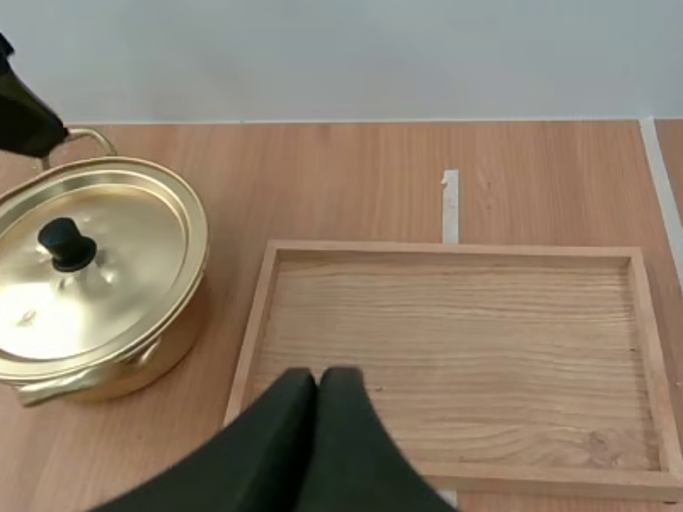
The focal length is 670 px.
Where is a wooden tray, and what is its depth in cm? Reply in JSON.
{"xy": [510, 361], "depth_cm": 41.9}
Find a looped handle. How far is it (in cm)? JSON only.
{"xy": [111, 150], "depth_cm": 48.2}
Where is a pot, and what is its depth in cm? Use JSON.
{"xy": [70, 295], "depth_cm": 39.7}
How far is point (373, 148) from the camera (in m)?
0.561
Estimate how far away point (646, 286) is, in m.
0.427
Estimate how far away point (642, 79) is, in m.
0.528
